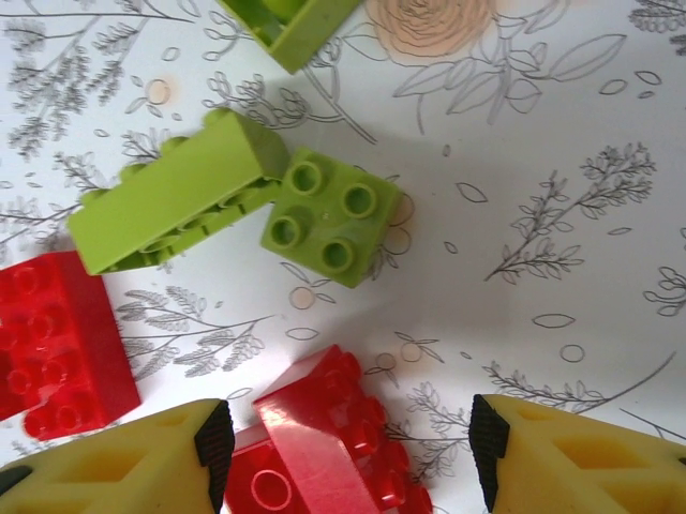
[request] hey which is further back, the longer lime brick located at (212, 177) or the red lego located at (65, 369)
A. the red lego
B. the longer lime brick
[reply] A
